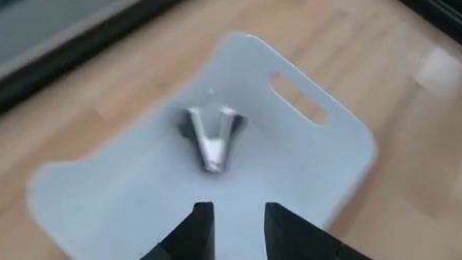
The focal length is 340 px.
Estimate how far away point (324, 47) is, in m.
0.385
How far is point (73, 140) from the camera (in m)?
0.275
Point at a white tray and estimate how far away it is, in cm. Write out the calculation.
Position in the image: (110, 199)
Edges: (144, 253), (283, 59)
Size in the image = sqrt((283 - 144)^2 + (253 - 59)^2) = 239 px
Actual size: about 17.9 cm
Distance = focal length * actual size / size in the image = 340 * 17.9 / 239 = 25.5 cm
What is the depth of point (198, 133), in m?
0.276
